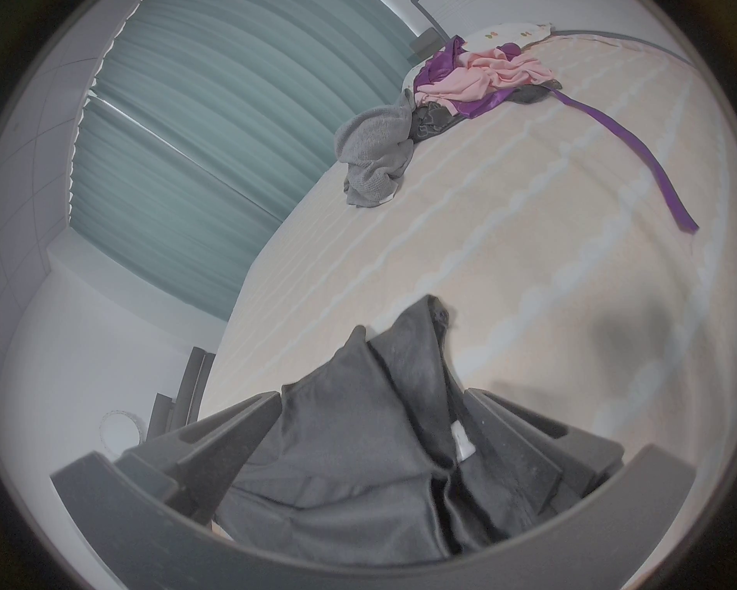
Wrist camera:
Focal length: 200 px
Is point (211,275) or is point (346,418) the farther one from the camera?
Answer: Point (211,275)
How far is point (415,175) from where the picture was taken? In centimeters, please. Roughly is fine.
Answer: About 29 centimetres
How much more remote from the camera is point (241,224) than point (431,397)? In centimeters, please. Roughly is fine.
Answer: About 130 centimetres
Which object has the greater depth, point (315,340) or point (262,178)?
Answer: Point (262,178)
